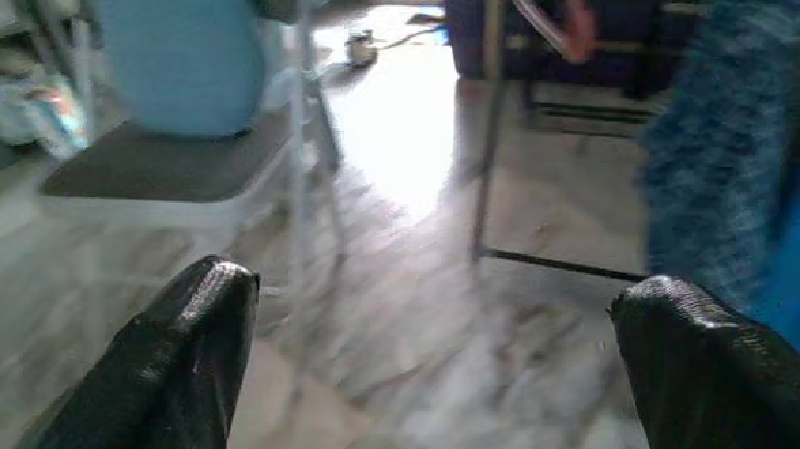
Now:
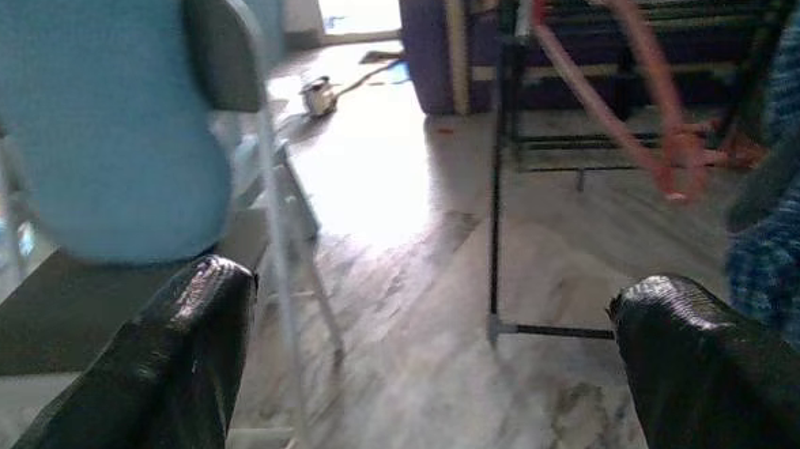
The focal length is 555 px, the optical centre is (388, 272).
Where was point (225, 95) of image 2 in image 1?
[269, 7]
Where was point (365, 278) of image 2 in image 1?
[375, 203]
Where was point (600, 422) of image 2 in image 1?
[550, 332]
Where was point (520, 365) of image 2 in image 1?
[493, 283]
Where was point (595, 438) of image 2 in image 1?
[543, 344]
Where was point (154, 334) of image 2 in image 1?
on the gripper
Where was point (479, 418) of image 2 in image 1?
[450, 318]
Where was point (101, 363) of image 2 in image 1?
on the gripper
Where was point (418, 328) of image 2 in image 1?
[413, 246]
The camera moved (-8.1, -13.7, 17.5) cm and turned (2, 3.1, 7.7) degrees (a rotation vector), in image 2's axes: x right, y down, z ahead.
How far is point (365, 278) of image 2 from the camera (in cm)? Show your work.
Match in image 1: (375, 203)
Lens distortion: small
Corrected for the turn = (375, 203) rotated by (-2, -3.1, -7.7) degrees = (337, 227)
Parallax in y = 227 - 278 = -51 px
Pixels from centre = 227 - 272 = -45 px
Depth = (focal length · move down - pixels from centre · move ahead) / parallax = (555 · (-13.7) - (-45) · 17.5) / (-51) = (-7603.5 - (-787.5)) / (-51) = -6816 / (-51) = 133.6 cm
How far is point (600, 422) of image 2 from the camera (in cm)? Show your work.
Match in image 1: (550, 332)
Lens distortion: small
Corrected for the turn = (550, 332) rotated by (-2, -3.1, -7.7) degrees = (526, 331)
Parallax in y = 331 - 422 = -91 px
Pixels from centre = 331 - 272 = 59 px
Depth = (focal length · move down - pixels from centre · move ahead) / parallax = (555 · (-13.7) - 59 · 17.5) / (-91) = (-7603.5 - 1032.5) / (-91) = -8636 / (-91) = 94.9 cm
